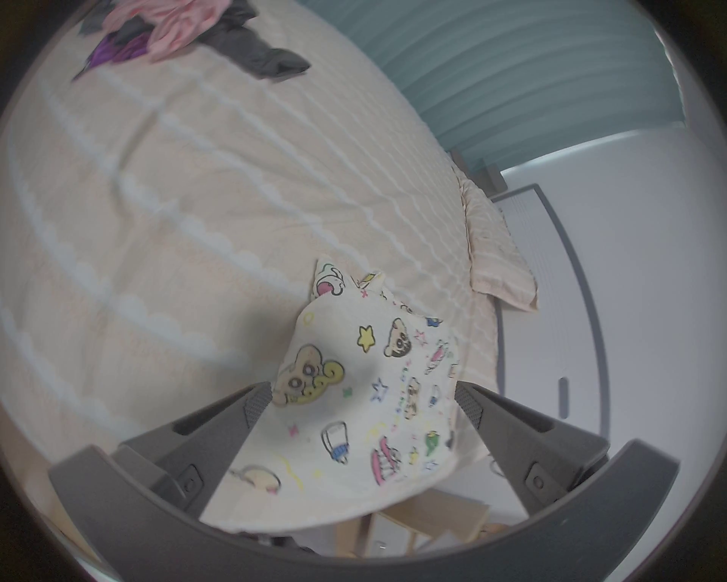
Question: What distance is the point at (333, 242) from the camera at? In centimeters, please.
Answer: Roughly 22.3 cm.

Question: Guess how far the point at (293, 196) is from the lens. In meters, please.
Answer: Around 0.195 m.

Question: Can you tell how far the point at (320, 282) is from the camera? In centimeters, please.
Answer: Maybe 16.3 cm.

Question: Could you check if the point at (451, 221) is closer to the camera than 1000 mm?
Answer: Yes

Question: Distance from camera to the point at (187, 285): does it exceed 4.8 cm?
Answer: Yes

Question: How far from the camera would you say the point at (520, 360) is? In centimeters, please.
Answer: Depth: 64.6 cm.

